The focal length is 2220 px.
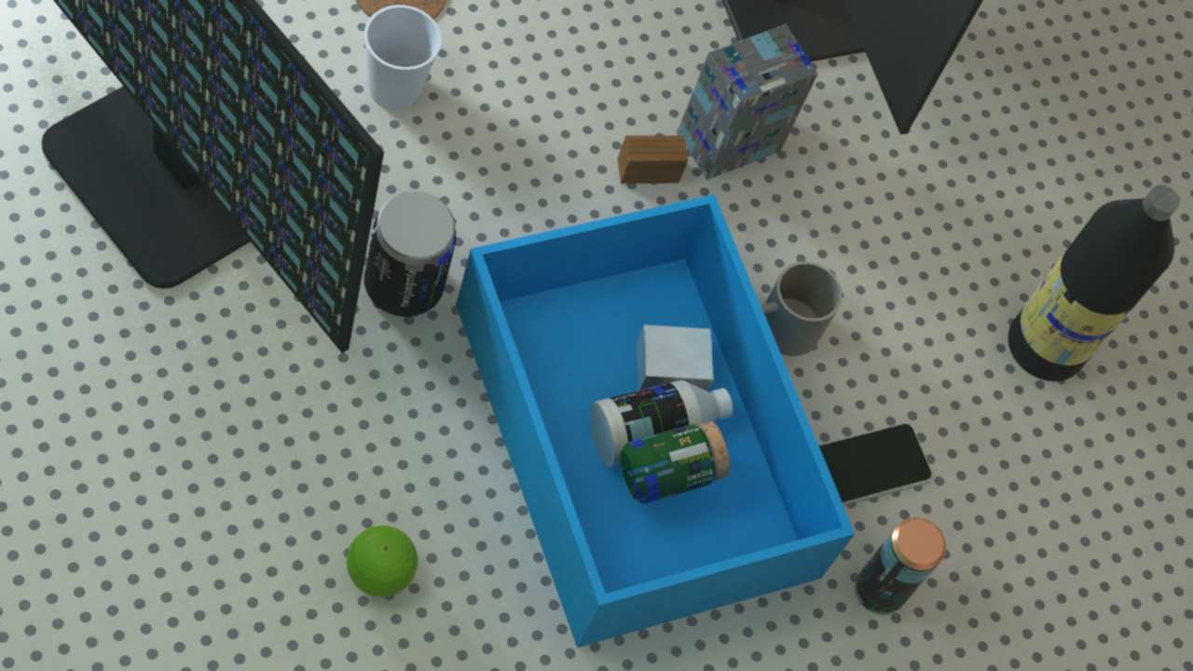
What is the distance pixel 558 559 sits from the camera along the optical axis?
2.11m

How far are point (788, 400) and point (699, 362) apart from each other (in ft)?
0.39

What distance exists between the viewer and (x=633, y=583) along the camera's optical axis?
215.6cm

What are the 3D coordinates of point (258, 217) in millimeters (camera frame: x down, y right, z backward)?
(-111, -319, -2093)

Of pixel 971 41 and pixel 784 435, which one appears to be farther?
pixel 971 41

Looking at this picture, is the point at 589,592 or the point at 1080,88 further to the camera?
the point at 1080,88

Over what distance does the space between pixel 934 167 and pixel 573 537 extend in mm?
673

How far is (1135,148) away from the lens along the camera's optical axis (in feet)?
8.22

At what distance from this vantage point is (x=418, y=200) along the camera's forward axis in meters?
2.17

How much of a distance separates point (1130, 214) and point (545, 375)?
23.41 inches

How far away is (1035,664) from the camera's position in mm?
2197

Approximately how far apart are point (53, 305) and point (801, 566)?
774 mm

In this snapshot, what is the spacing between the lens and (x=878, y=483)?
2.25 meters

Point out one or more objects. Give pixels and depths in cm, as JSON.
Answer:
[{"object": "monitor", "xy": [220, 151], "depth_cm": 207.8}, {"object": "box", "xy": [674, 356], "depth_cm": 222.8}]

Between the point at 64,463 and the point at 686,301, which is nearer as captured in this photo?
the point at 64,463

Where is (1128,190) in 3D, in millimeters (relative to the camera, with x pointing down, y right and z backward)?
(-162, 593, -2477)

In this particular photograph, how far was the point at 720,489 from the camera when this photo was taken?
2.22m

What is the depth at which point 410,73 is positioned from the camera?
227.4cm
